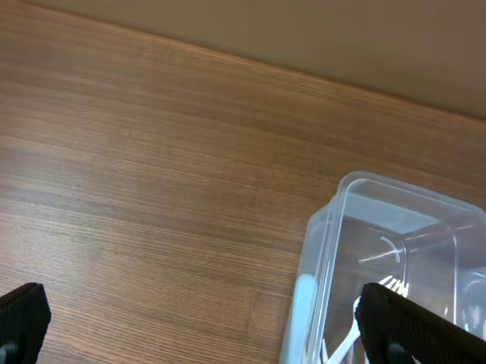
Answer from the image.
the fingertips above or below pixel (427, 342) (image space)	above
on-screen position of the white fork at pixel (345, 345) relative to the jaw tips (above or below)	below
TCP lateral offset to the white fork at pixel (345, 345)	right by 0.139 metres
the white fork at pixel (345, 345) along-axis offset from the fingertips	0.150 metres
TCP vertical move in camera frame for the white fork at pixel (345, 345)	down
